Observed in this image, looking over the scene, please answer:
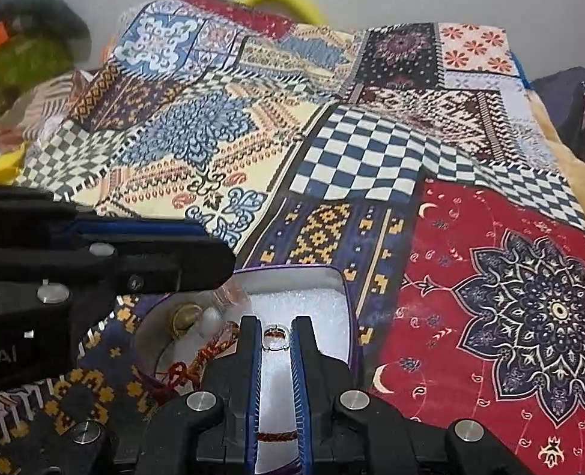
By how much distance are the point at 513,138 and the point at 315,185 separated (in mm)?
283

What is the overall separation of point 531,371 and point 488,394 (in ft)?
0.09

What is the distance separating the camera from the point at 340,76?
0.52m

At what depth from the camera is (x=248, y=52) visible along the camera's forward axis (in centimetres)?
50.4

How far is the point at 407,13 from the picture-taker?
1091mm

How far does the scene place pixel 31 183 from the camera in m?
0.40

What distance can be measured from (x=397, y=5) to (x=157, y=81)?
1.00 m

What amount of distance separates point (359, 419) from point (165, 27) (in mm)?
636

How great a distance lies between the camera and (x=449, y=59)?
1.665ft

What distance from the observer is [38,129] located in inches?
31.57

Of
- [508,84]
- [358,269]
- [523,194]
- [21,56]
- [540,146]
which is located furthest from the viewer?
[21,56]

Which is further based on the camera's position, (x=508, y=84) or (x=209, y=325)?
(x=508, y=84)

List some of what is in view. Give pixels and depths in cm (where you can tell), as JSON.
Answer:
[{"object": "red braided cord", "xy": [277, 436]}, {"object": "silver ring", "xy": [276, 334]}, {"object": "white-lined jewelry box", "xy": [343, 314], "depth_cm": 16.0}]

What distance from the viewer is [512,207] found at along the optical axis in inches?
8.89

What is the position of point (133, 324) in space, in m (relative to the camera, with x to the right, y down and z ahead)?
(-0.091, 0.050, 0.194)

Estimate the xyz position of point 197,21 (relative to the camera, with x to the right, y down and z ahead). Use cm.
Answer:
(-15.2, -36.1, 52.9)

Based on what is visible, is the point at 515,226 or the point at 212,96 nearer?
the point at 515,226

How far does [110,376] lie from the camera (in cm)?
17.0
